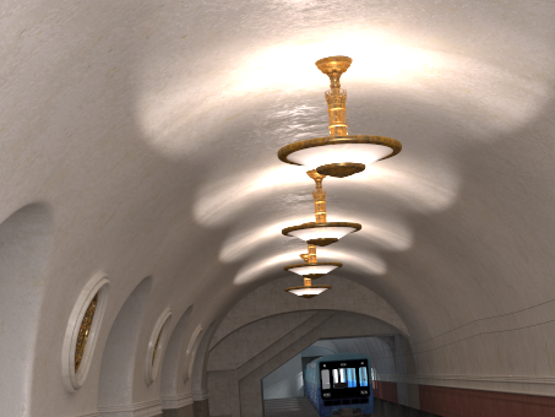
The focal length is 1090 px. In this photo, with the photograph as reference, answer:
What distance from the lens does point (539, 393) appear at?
14.4 metres

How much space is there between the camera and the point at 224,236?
54.0 ft

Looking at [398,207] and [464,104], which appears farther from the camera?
[398,207]

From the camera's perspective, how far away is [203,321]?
2348 centimetres

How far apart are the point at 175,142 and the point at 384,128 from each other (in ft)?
8.25

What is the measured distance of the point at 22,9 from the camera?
5.49 metres

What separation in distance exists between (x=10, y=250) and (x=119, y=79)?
2.15 metres

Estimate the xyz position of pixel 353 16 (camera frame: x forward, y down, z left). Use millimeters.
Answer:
(7856, -1365, -547)

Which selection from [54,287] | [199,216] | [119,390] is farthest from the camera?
[119,390]

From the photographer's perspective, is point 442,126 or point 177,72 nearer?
point 177,72

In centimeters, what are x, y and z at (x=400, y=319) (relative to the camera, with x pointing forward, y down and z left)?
(2772, 285, -315)

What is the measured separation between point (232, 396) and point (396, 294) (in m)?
6.38

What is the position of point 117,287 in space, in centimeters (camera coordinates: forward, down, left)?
(1215, 88, 177)

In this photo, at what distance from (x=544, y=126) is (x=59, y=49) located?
178 inches

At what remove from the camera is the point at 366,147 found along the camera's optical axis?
27.9 ft

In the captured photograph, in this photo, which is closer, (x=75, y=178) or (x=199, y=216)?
(x=75, y=178)

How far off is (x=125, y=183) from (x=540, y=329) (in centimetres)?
661

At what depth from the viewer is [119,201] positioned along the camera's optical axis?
992 centimetres

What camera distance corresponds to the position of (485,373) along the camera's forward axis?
724 inches

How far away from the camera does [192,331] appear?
22.2m

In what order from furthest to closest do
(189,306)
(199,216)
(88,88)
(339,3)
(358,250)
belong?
1. (358,250)
2. (189,306)
3. (199,216)
4. (339,3)
5. (88,88)

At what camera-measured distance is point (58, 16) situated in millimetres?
5859

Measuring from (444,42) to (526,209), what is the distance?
12.6ft
